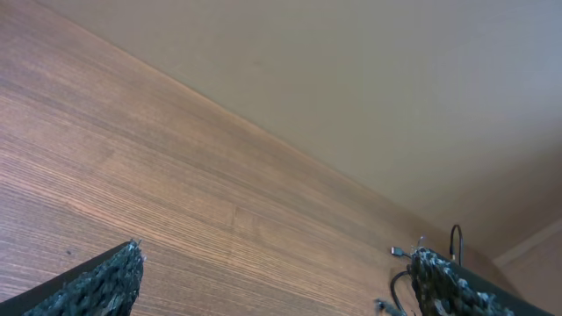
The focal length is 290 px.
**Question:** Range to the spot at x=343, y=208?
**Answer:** Approx. 570 millimetres.

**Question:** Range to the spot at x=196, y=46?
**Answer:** Approx. 548 millimetres.

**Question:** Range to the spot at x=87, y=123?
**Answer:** Approx. 336 millimetres.

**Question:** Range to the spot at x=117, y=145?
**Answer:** Approx. 338 millimetres.

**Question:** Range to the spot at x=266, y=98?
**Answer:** Approx. 611 millimetres.

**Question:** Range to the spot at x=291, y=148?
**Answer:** Approx. 643 millimetres.

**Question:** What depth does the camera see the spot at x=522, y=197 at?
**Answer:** Approx. 812 millimetres.

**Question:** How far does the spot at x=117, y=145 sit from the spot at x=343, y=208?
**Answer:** Approx. 412 millimetres.

